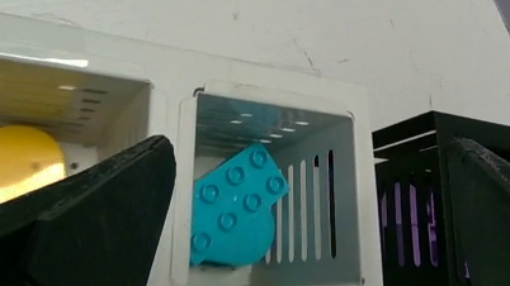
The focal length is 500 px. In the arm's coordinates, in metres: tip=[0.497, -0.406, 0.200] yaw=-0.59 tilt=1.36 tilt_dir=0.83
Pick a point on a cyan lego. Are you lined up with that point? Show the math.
Cyan lego: pixel (232, 205)
Going straight down, the gripper lands at: (187, 207)
Offset right in the image ≈ 0.022 m
Offset up in the image ≈ 0.004 m
Image right, in the arm's axes = (cos(yaw), sin(yaw)) = (cos(-0.59), sin(-0.59)) = (0.831, -0.556)
Image up, in the arm's axes = (-sin(yaw), cos(yaw)) = (0.556, 0.831)
Move = offset right × image right + offset up × image up = 0.022 × (0.831, -0.556) + 0.004 × (0.556, 0.831) = (0.021, -0.009) m
New position = tip + move = (0.497, -0.406) + (0.021, -0.009) = (0.518, -0.415) m
Distance to move = √(0.021² + (-0.009)²) = 0.023 m
Lined up (within 0.02 m)? 0.023 ≥ 0.02, so no
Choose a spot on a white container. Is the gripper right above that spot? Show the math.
White container: pixel (274, 93)
Going straight down, the gripper lands at: (187, 207)
Offset right in the image ≈ 0.013 m
Offset up in the image ≈ 0.041 m
Image right, in the arm's axes = (cos(yaw), sin(yaw)) = (cos(-0.59), sin(-0.59)) = (0.831, -0.556)
Image up, in the arm's axes = (-sin(yaw), cos(yaw)) = (0.556, 0.831)
Move = offset right × image right + offset up × image up = 0.013 × (0.831, -0.556) + 0.041 × (0.556, 0.831) = (0.034, 0.027) m
New position = tip + move = (0.497, -0.406) + (0.034, 0.027) = (0.531, -0.379) m
Distance to move = √(0.034² + 0.027²) = 0.043 m
Lined up (within 0.02 m)? 0.043 ≥ 0.02, so no
